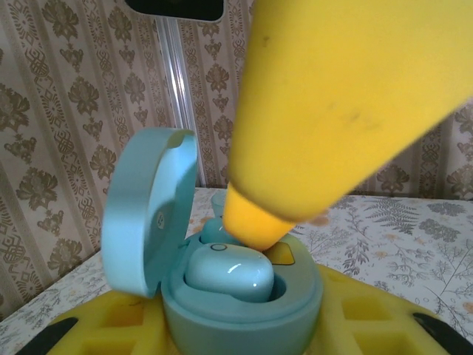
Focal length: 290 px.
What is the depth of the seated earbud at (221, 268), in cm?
6.7
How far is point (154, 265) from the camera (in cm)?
6.8
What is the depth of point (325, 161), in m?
0.041
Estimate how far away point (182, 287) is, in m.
0.062
